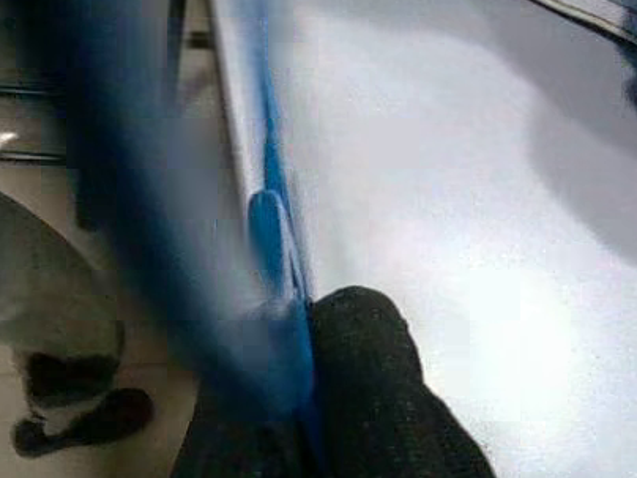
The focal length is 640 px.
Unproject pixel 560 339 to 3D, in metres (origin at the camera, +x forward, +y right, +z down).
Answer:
(0.217, 0.080, 0.034)

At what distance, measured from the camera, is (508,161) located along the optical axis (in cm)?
25.4

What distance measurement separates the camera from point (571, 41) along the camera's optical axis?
30.5 centimetres

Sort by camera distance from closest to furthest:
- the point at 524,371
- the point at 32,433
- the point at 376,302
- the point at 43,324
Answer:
the point at 376,302 → the point at 524,371 → the point at 43,324 → the point at 32,433

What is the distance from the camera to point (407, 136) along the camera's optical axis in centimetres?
24.0

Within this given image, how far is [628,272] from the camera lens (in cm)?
24.8

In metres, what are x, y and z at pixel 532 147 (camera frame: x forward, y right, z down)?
(0.264, 0.084, -0.036)

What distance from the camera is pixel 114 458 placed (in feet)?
2.659

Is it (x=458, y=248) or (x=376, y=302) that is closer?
(x=376, y=302)

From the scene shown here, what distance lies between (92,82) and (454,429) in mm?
79

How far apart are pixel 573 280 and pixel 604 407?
0.153 ft

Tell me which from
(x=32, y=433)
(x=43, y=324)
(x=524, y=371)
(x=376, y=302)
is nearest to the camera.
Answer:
(x=376, y=302)

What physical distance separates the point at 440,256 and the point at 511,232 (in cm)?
3.5

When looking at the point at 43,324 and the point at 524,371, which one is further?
the point at 43,324

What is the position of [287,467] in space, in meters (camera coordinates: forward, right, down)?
(0.063, -0.003, 0.023)

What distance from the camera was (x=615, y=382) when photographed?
0.217 m

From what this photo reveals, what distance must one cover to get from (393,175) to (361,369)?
0.535ft

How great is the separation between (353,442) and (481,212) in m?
0.182

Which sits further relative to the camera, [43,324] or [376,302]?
[43,324]

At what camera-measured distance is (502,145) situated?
0.844ft

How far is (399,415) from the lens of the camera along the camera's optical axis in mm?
65

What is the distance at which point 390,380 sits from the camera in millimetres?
69

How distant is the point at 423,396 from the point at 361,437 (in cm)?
1.1
